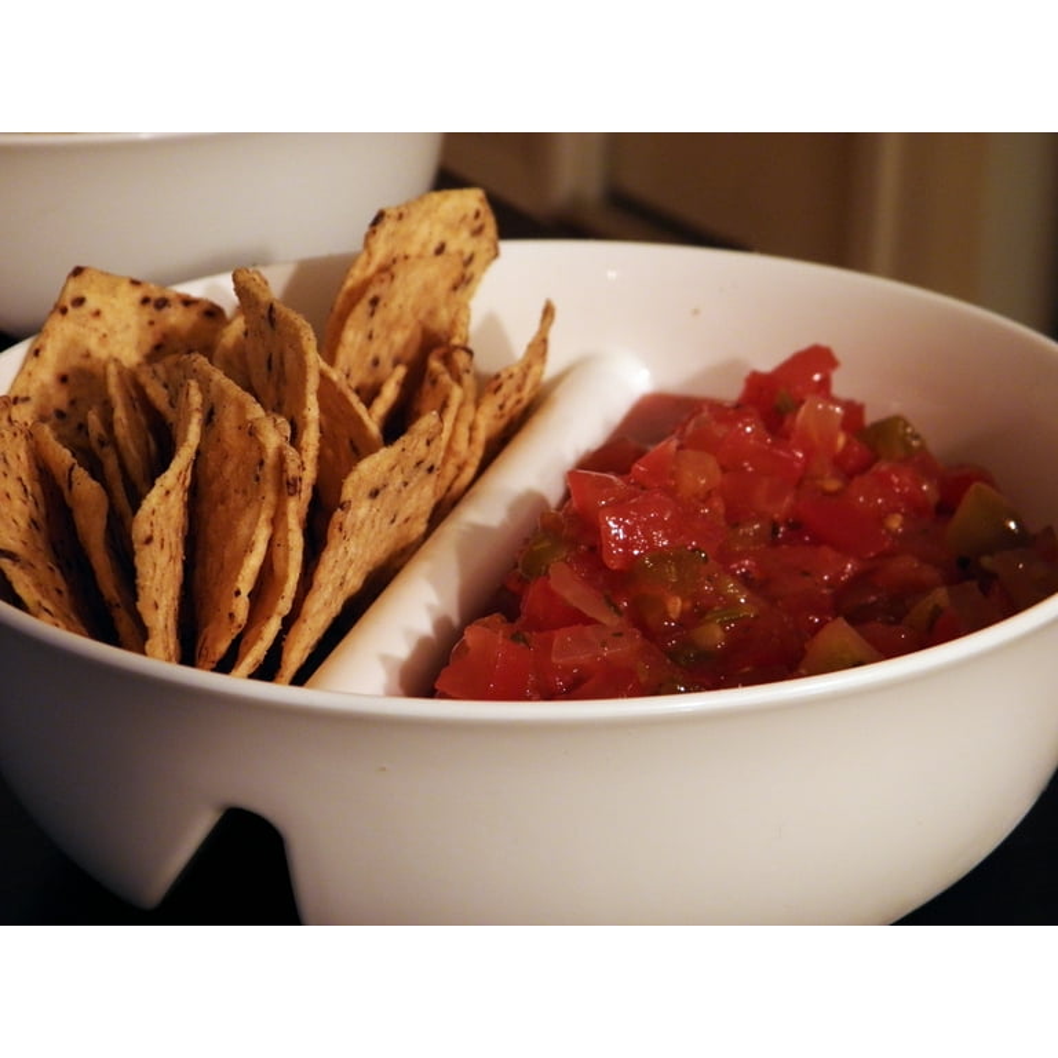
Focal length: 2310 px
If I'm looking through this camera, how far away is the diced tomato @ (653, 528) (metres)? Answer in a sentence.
Measured from the camera, the diced tomato @ (653, 528) is 0.375 m away.
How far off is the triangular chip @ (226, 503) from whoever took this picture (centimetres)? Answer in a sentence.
From the lens, the triangular chip @ (226, 503) is about 36.0 cm away.
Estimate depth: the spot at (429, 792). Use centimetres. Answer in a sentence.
The spot at (429, 792) has a depth from the camera of 31.0 cm.
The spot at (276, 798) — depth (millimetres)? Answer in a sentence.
The estimated depth of the spot at (276, 798) from the camera is 315 mm.
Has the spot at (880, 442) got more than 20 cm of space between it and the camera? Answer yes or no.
yes
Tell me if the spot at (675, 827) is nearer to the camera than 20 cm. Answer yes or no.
no
